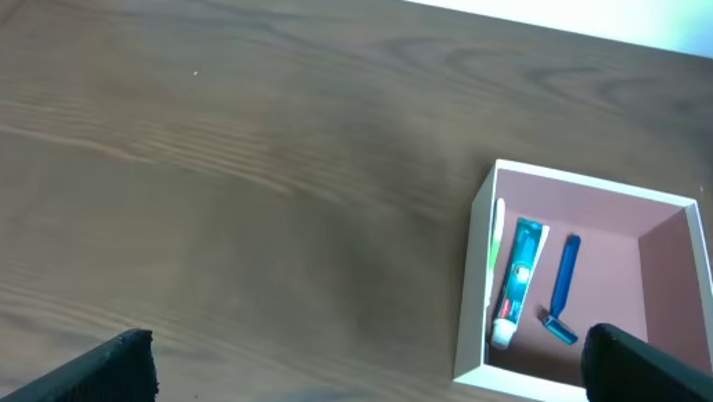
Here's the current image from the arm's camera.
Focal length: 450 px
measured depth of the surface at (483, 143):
54.3 cm
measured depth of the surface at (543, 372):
42.0 cm
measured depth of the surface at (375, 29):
62.6 cm
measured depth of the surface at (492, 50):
61.7 cm
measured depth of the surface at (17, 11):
61.3 cm
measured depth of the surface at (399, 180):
51.2 cm
